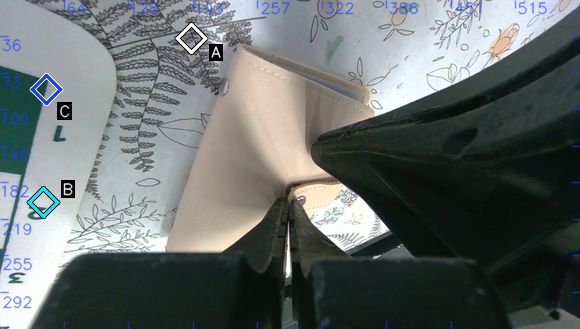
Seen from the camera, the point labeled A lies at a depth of 0.102 m.
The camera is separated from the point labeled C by 0.091 m.
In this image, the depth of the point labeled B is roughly 0.111 m.
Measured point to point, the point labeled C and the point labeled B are 0.046 m apart.
